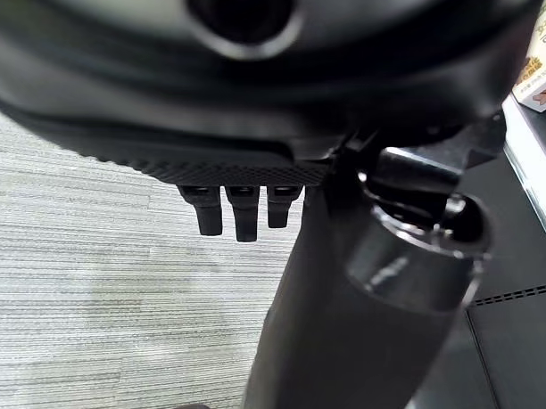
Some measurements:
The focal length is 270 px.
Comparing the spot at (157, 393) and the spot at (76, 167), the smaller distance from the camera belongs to the spot at (157, 393).
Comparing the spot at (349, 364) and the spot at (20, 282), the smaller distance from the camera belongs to the spot at (349, 364).
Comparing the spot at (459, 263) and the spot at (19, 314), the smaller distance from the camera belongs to the spot at (459, 263).
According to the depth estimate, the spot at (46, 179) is 0.517 m from the camera.
